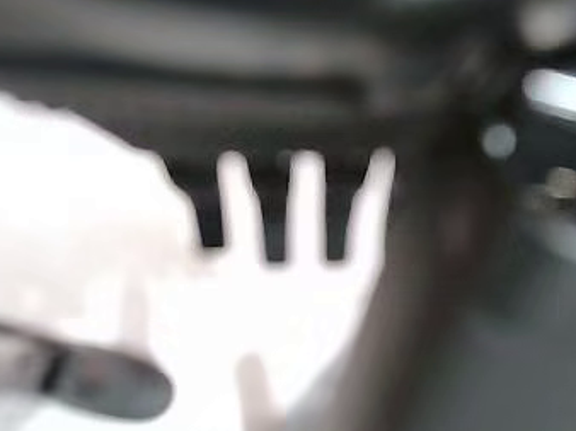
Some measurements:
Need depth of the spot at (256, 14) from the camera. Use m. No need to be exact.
0.05 m
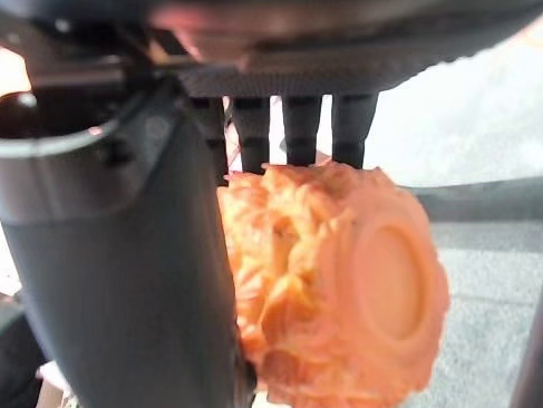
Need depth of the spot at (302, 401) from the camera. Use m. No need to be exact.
0.10 m
